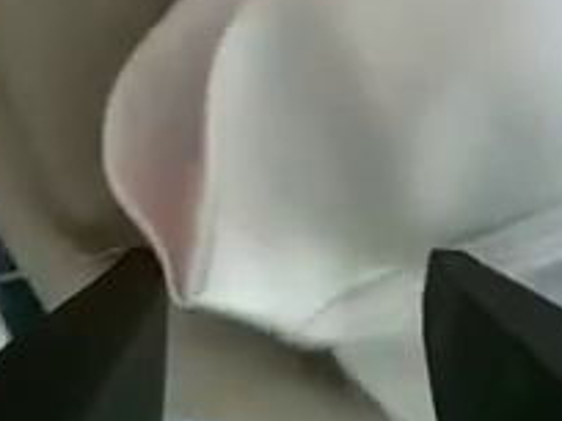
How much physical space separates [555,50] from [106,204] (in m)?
0.060

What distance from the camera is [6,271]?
0.131 meters

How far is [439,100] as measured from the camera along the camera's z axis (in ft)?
0.334

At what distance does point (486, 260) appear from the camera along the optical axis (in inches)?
4.44

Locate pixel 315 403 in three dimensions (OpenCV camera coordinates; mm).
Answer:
(5, 30, 143)

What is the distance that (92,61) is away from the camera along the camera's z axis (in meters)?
0.120

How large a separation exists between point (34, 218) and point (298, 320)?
3.9 centimetres

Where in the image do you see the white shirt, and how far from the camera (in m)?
(263, 251), 0.110 m

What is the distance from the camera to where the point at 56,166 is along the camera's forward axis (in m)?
0.120

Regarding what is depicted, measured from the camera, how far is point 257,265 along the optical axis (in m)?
0.111

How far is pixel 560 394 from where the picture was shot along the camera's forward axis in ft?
0.244

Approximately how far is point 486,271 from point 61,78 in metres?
0.061

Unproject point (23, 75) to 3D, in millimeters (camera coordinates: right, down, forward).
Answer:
(-35, -18, 118)

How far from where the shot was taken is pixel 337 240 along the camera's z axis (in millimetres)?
112
